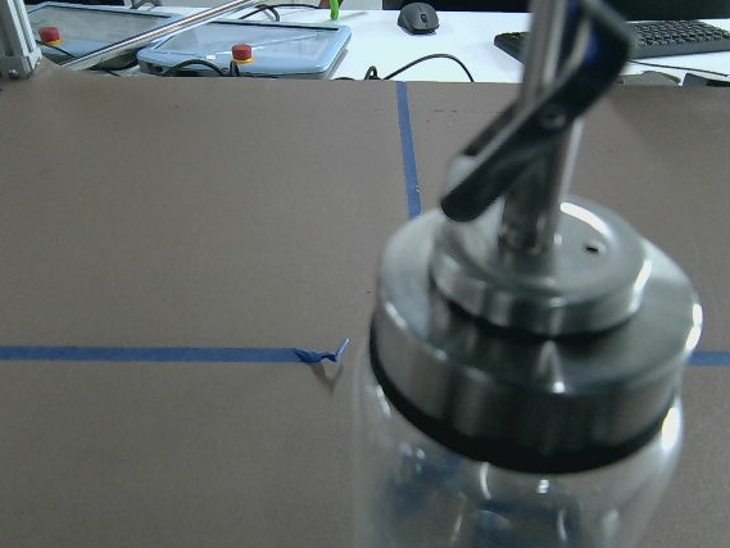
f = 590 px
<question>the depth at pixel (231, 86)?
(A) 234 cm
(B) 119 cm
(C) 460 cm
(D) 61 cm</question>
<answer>(D) 61 cm</answer>
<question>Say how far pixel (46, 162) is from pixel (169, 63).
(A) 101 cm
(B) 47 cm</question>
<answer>(B) 47 cm</answer>
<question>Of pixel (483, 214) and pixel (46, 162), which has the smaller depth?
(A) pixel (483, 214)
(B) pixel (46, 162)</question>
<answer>(A) pixel (483, 214)</answer>
